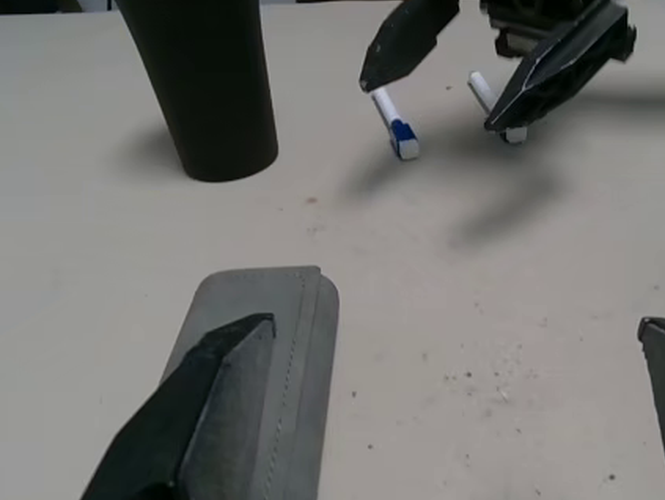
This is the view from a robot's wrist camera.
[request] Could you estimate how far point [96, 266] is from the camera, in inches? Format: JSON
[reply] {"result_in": 12.7}
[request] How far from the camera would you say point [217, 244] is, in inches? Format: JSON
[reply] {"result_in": 12.8}
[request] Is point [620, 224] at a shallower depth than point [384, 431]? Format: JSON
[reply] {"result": false}
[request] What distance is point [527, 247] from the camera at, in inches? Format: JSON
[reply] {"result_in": 11.5}
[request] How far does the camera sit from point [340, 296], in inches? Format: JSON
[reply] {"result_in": 11.0}
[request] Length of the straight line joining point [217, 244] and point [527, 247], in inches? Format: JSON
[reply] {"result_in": 6.2}
